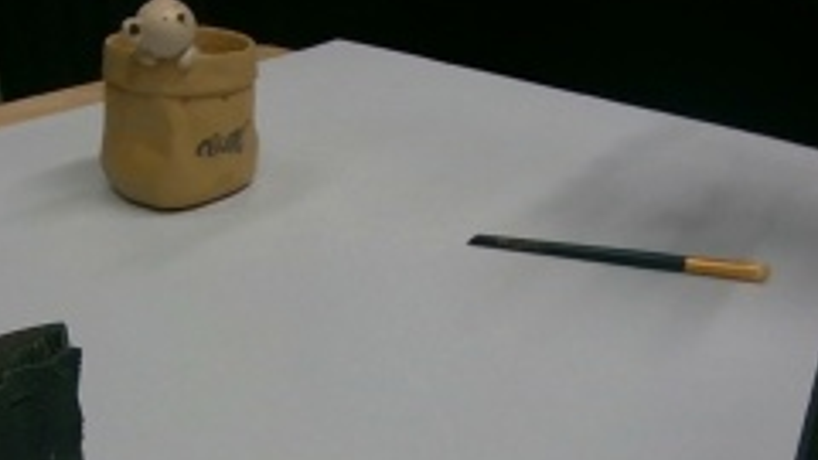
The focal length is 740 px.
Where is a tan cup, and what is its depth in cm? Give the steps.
Location: (178, 131)
Opposite edges: (107, 119), (253, 119)
Apparent size = 253 − 107 = 146 px
Actual size ≈ 7.5 cm
Distance = focal length × actual size / apparent size = 740 × 7.5 / 146 = 38.0 cm
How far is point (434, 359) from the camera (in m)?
0.297
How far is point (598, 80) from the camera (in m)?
0.806
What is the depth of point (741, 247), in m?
0.410
